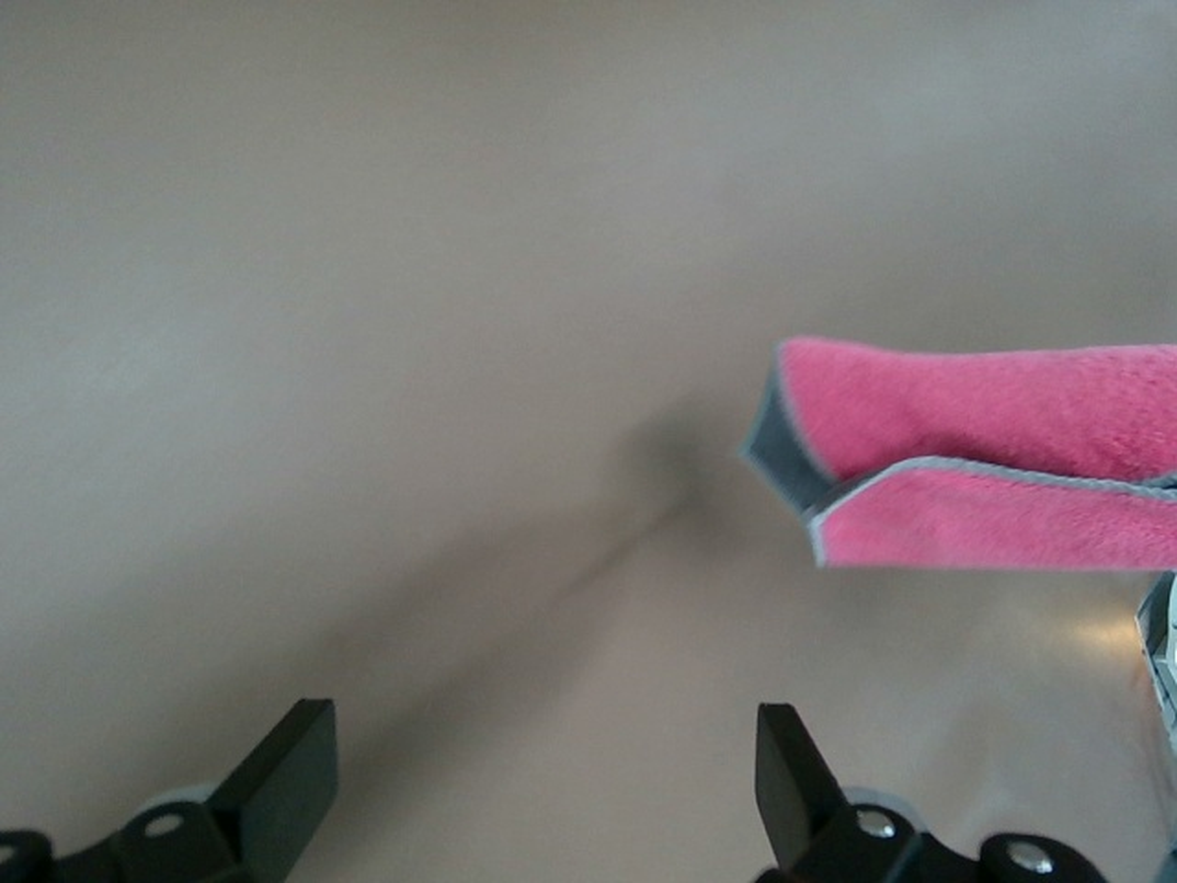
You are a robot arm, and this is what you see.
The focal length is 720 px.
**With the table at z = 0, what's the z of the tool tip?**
22.5 cm

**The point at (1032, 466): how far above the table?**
23.0 cm

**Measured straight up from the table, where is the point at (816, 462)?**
15.7 cm

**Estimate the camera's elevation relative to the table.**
37.4 cm

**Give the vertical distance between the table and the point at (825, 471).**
16.0 cm

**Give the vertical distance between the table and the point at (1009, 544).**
21.7 cm

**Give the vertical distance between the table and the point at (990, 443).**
21.9 cm

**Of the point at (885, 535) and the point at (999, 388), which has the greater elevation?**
the point at (999, 388)

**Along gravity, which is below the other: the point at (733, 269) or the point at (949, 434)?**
the point at (733, 269)

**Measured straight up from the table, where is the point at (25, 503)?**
0.0 cm

